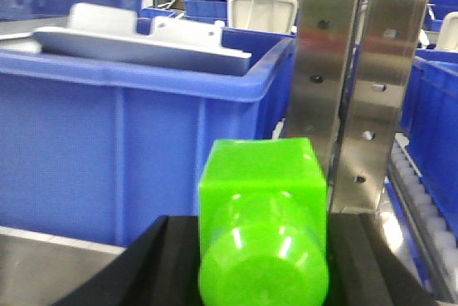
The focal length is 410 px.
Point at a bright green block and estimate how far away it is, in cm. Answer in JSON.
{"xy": [264, 271], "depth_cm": 8.3}
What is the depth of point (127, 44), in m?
0.34
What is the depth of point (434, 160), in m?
0.58
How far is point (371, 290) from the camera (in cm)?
8.2
